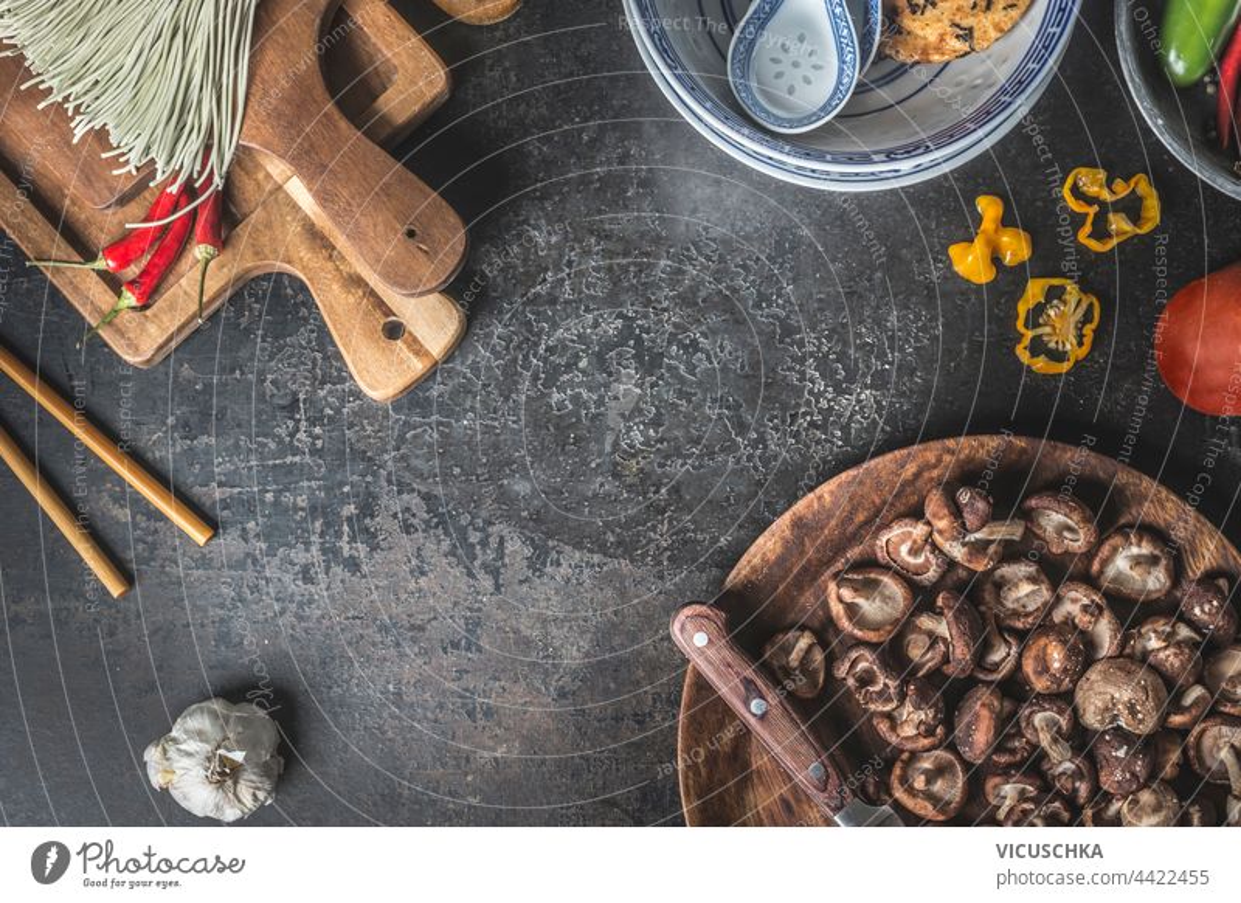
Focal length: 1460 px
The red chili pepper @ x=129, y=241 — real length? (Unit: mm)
I'd put the red chili pepper @ x=129, y=241 at 71 millimetres.
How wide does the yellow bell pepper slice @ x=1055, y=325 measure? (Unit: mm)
It's about 33 millimetres across.
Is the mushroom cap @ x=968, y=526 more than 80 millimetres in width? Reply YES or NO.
NO
